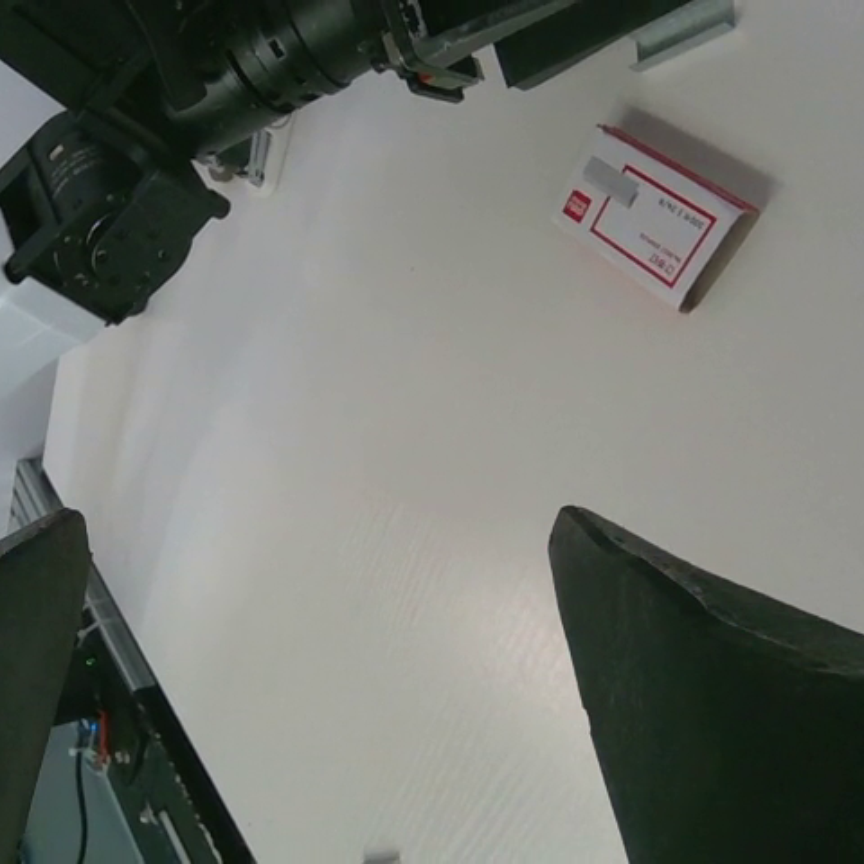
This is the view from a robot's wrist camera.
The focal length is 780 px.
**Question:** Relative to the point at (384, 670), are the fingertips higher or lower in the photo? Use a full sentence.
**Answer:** The fingertips are higher in the photo.

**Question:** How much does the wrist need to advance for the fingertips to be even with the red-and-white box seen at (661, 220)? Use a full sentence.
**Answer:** The forward distance from the fingertips along the gripper's axis to the red-and-white box seen at (661, 220) is 0.147 m.

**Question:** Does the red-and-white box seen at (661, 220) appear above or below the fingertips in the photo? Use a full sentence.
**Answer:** The red-and-white box seen at (661, 220) appears above the fingertips in the photo.

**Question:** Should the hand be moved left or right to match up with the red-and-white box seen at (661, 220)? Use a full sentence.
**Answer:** With respect to the fingers, the red-and-white box seen at (661, 220) is located on the right.

